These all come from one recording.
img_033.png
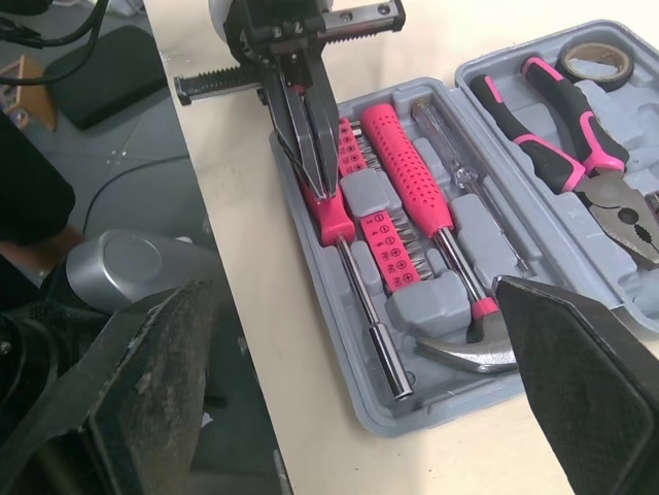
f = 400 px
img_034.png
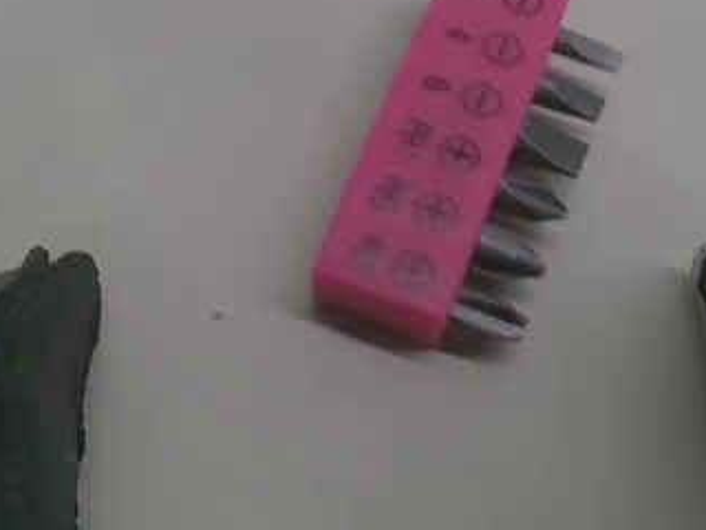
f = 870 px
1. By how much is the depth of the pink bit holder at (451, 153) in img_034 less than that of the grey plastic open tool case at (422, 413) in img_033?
7.0 centimeters
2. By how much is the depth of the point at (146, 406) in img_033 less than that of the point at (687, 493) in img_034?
3.1 centimeters
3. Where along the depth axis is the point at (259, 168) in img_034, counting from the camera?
10.5 centimeters
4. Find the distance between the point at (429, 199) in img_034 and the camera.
9.5 centimeters
